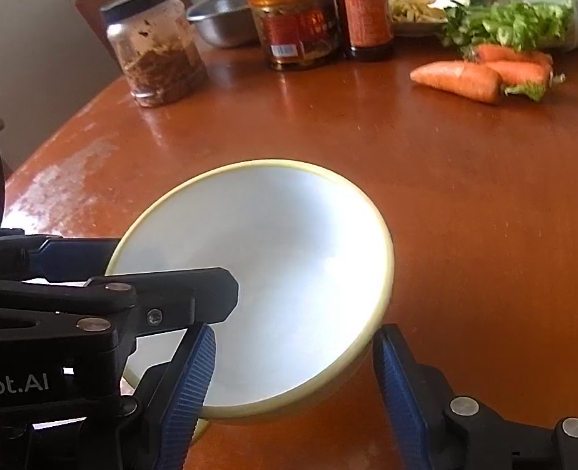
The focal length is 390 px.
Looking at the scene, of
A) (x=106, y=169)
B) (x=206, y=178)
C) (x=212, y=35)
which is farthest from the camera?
(x=212, y=35)

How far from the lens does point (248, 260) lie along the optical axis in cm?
17.7

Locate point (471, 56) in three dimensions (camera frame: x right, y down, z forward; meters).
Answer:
(0.183, -0.180, 0.329)

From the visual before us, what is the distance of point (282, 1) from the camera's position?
0.356 m

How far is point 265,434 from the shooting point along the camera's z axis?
165mm

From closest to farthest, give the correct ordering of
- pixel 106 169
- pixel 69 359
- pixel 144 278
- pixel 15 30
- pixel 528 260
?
pixel 69 359, pixel 144 278, pixel 528 260, pixel 106 169, pixel 15 30

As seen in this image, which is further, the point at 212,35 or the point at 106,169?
the point at 212,35

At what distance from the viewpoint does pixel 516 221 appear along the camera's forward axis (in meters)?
0.217

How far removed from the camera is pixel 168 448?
0.073 metres

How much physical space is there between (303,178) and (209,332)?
3.14 inches

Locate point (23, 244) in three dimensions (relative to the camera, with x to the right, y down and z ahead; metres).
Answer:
(-0.109, 0.004, 0.132)

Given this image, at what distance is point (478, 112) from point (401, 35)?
0.623 ft

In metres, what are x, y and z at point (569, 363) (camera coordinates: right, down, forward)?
(0.143, 0.066, 0.151)

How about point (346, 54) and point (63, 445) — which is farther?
point (346, 54)

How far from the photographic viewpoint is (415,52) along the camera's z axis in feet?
1.306

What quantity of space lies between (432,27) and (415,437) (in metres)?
0.460

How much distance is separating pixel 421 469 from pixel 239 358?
9.2 cm

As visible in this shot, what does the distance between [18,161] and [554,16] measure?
133.2 cm

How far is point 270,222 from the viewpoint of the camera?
0.178 m

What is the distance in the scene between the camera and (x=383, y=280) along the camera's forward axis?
0.122 meters

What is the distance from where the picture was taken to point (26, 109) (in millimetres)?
968

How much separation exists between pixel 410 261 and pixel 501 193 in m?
0.089
